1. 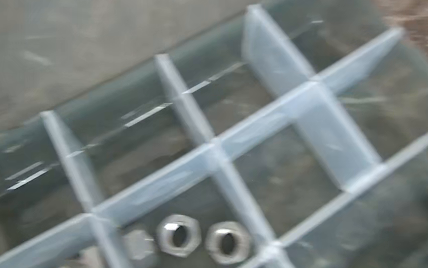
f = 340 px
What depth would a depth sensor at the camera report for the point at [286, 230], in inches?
9
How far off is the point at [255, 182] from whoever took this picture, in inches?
9
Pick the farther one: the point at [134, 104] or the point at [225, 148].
point at [134, 104]
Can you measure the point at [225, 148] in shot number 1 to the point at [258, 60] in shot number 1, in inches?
3
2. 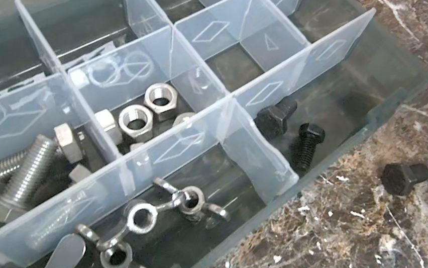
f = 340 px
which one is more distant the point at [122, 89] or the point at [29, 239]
point at [122, 89]
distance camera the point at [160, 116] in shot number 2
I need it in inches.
10
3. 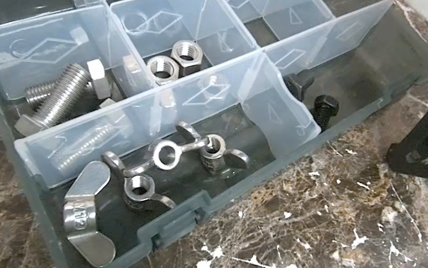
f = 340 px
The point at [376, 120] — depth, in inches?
11
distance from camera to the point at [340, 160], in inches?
10
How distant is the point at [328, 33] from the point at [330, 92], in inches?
2
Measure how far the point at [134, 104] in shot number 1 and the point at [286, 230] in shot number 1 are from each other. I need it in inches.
5
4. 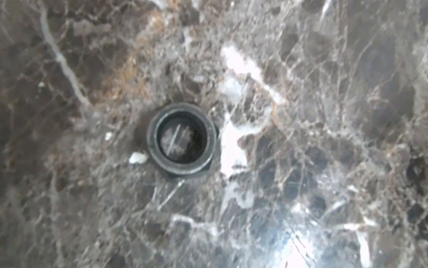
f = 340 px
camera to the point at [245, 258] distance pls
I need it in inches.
4
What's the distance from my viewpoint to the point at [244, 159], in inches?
4
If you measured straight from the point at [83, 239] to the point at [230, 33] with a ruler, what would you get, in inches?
3
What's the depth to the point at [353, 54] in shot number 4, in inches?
5
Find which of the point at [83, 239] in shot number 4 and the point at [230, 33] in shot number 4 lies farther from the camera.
point at [230, 33] in shot number 4
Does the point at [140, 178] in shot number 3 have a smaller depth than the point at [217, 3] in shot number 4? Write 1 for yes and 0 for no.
0
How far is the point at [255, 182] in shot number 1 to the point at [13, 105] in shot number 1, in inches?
7
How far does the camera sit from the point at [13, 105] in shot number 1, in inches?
10
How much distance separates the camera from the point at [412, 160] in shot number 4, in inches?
5
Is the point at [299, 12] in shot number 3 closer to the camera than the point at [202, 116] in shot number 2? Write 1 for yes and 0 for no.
0
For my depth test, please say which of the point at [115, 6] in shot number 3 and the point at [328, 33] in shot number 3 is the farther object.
point at [328, 33] in shot number 3
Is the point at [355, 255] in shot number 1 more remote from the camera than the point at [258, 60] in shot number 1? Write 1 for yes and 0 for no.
0
